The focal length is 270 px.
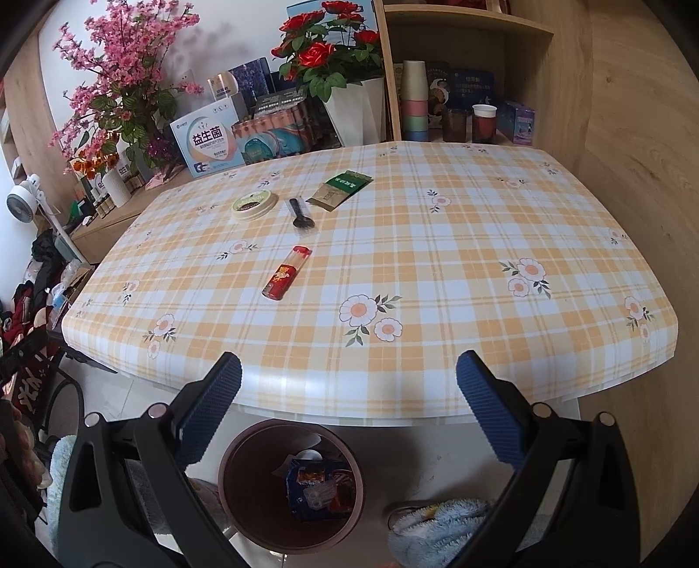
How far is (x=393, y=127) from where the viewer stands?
56.5cm

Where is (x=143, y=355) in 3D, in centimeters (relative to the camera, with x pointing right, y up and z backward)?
(-28.1, -10.3, -27.7)

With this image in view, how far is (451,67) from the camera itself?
643 millimetres

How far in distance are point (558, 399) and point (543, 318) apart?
0.09 metres

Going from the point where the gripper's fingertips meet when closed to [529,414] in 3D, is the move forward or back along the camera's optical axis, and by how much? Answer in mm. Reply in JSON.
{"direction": "back", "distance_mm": 68}

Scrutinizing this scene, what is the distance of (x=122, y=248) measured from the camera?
0.51 metres

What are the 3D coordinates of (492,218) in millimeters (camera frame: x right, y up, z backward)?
(207, 90, -348)

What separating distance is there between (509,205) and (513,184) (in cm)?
8.6

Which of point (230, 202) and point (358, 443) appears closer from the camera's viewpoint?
point (230, 202)

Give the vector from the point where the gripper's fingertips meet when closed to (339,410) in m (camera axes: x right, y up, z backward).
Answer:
(-0.010, -0.079, -0.090)

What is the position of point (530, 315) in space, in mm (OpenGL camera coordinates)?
(187, -37, -234)

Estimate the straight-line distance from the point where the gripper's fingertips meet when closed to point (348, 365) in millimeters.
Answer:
115

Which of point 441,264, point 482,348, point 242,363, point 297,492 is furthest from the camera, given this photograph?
point 297,492

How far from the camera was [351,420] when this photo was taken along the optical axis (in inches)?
8.61

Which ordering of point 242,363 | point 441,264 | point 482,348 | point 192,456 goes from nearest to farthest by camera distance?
point 192,456
point 482,348
point 242,363
point 441,264

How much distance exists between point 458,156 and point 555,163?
26.7 centimetres

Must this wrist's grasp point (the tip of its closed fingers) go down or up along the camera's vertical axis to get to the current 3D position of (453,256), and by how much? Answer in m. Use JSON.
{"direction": "up", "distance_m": 0.065}

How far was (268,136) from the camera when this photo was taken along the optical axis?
0.62 metres

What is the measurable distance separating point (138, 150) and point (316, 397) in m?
1.34

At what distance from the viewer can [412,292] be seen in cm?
28.1

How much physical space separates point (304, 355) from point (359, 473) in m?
0.25

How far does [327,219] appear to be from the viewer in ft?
1.31

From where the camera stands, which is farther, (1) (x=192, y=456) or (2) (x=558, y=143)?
(2) (x=558, y=143)

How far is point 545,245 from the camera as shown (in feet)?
0.96

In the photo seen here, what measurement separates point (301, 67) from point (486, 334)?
2.122 feet

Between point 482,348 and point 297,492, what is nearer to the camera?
point 482,348

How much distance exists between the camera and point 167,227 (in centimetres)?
51.1
